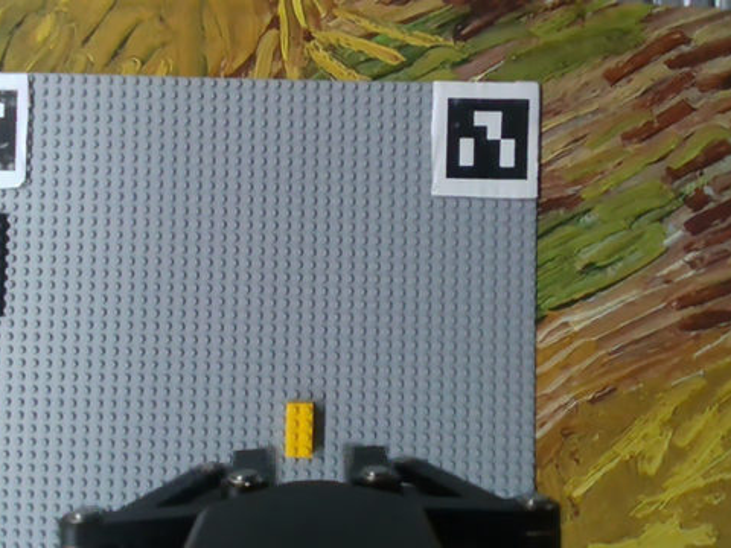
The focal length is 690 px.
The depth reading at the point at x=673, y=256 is 44.0 centimeters.
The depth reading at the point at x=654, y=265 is 43.9 centimeters.
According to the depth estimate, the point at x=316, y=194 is 42.4 centimeters from the camera.
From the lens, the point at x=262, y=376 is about 41.8 centimeters away.
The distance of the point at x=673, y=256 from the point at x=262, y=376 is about 26.4 centimeters.
